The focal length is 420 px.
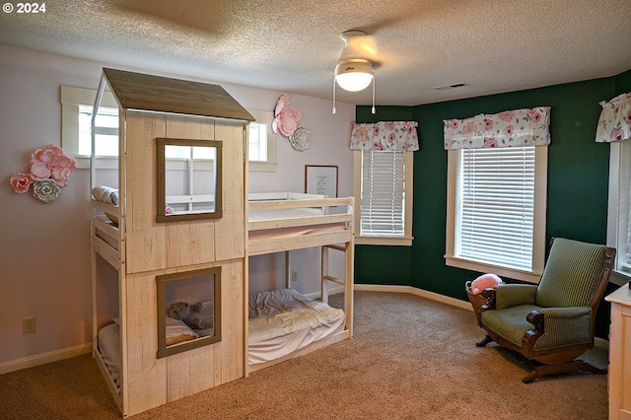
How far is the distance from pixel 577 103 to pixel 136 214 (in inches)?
149

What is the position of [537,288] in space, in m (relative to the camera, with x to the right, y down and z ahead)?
(1.89, 0.67, 3.60)

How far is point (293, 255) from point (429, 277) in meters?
1.68

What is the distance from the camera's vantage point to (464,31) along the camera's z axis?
258 centimetres

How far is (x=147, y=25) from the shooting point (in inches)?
99.3

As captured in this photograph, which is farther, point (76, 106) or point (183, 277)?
point (76, 106)

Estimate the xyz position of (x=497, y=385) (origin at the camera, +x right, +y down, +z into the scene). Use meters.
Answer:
(1.27, 1.22, 2.95)

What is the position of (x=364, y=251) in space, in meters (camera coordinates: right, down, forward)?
(0.61, 0.52, 5.28)

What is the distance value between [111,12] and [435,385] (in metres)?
3.09

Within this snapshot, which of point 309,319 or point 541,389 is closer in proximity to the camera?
point 541,389

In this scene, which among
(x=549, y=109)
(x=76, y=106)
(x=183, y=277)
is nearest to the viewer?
(x=183, y=277)

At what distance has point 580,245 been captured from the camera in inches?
135

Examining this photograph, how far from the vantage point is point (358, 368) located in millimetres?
3197

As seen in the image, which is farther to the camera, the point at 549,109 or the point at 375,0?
the point at 549,109

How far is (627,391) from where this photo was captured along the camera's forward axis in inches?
93.0

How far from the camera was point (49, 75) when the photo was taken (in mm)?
3127

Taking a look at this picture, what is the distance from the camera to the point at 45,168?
3090mm

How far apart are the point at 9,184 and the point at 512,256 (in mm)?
4437

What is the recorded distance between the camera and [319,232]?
3.54 m

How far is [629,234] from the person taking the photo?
3383 millimetres

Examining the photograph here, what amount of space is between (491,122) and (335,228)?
80.8 inches

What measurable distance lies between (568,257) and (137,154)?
132 inches

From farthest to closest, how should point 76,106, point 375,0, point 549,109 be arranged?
point 549,109
point 76,106
point 375,0
